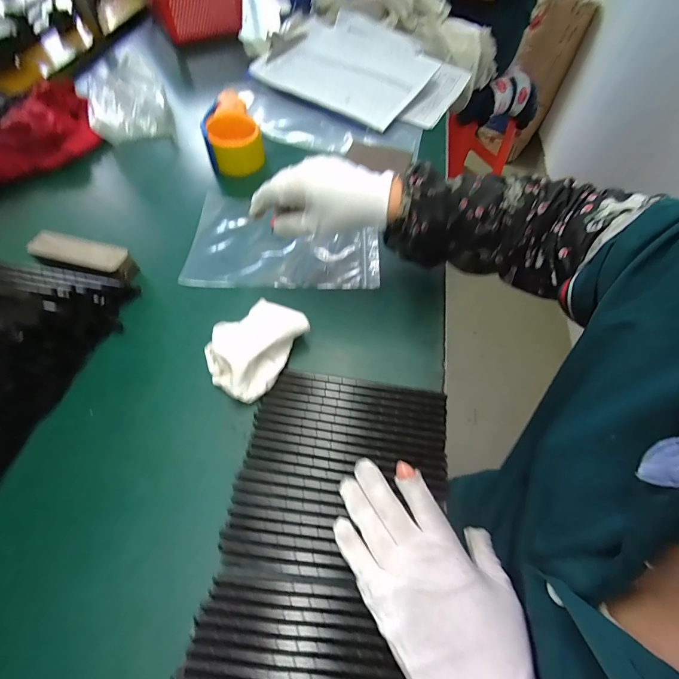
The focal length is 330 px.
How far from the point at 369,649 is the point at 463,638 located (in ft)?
0.22

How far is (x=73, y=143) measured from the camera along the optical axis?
538mm

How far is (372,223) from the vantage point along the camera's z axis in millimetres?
299

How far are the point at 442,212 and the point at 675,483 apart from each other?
23.5 centimetres

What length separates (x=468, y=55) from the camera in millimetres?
709

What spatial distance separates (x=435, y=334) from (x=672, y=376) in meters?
0.20

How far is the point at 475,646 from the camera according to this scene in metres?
0.20

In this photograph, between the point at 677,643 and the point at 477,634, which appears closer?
the point at 677,643

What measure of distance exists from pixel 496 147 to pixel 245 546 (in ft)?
8.09

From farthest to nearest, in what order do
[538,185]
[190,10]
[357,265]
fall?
[190,10], [357,265], [538,185]

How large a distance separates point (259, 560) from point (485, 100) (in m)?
1.43

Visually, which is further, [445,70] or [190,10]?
[190,10]

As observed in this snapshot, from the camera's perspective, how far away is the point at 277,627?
231 mm

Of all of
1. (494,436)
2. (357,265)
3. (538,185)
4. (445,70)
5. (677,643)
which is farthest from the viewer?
(494,436)

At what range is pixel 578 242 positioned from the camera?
0.27 m

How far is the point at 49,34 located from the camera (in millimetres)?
762

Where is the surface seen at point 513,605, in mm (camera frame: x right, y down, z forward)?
(116, 177, 221)

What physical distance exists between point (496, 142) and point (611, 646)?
2.42m

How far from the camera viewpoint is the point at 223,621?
23.3 cm

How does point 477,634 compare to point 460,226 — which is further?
point 460,226

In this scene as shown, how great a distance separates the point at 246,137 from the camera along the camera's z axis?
49.1 cm

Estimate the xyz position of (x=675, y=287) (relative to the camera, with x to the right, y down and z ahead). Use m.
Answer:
(0.202, -0.031, 0.200)

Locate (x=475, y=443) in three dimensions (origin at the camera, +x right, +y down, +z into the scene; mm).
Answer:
(446, 340, 1091)
